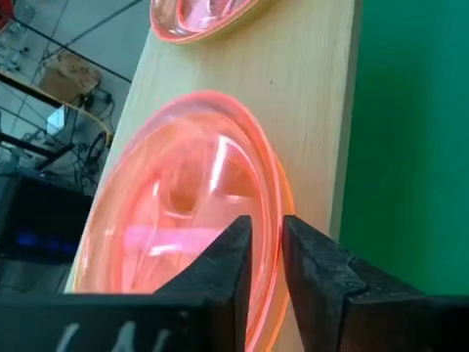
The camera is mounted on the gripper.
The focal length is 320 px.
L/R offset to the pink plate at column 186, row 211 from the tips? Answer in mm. 41 left
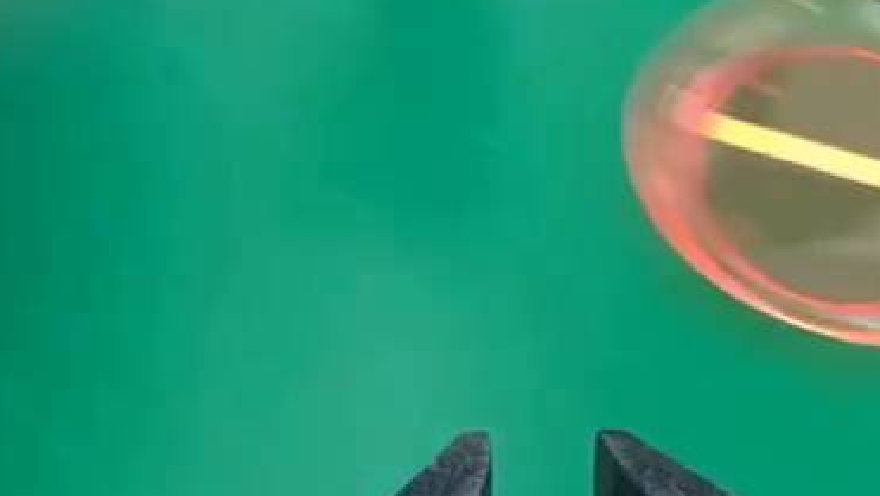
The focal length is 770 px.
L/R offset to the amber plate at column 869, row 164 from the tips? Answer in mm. 143 right
